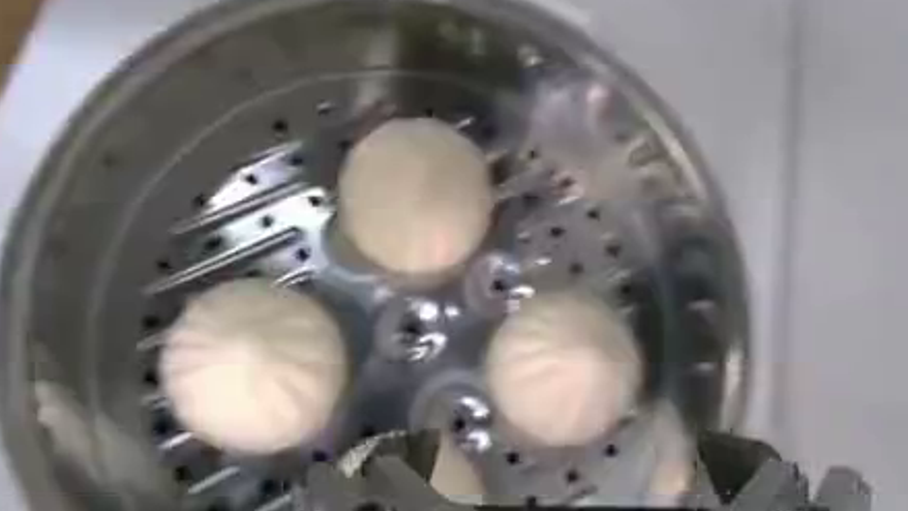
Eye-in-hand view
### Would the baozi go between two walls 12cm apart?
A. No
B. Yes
B. Yes

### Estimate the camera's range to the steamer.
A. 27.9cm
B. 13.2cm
A. 27.9cm

